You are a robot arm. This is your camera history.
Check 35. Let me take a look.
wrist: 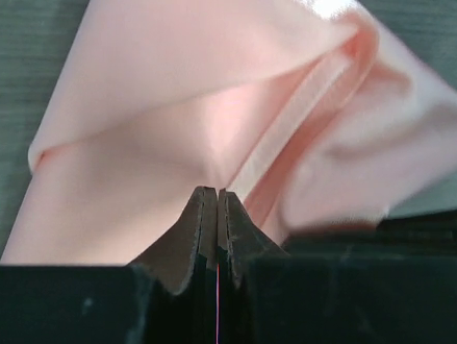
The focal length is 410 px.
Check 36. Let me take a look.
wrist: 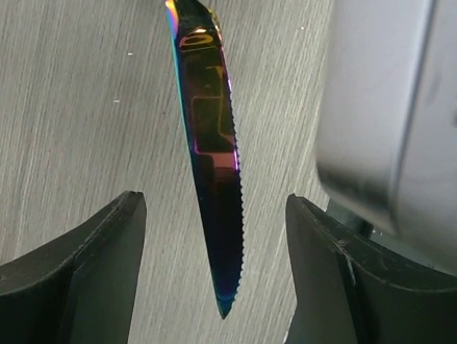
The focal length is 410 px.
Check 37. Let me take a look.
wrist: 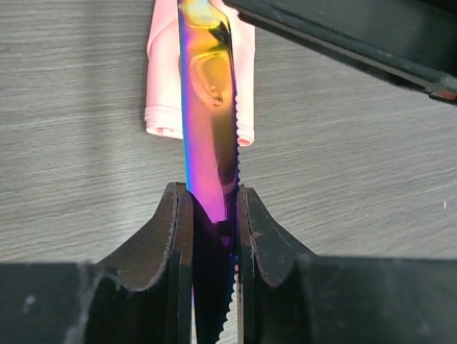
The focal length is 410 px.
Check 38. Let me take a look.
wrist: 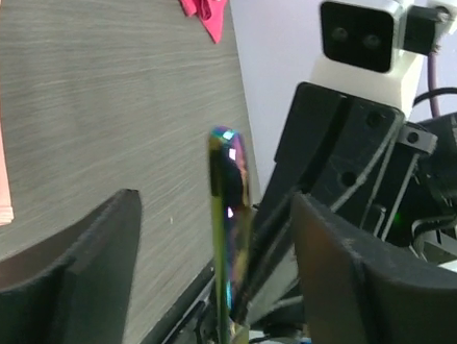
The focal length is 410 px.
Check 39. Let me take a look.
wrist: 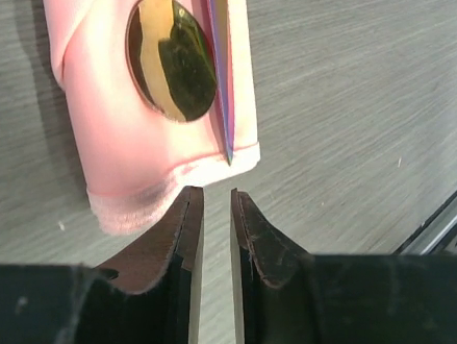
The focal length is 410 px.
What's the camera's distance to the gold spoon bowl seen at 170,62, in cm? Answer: approx. 14.8 cm
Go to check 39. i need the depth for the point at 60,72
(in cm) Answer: approx. 13.0 cm
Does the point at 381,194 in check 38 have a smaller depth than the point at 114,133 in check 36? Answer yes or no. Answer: yes
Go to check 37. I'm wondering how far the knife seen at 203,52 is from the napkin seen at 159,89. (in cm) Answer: approx. 15.5 cm
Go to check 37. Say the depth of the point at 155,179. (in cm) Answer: approx. 30.2 cm
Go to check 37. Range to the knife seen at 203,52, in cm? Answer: approx. 13.8 cm
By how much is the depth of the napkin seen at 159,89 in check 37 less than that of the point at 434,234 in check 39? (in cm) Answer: 17.5 cm
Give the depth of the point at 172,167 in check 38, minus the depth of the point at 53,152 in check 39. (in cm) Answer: 39.0 cm
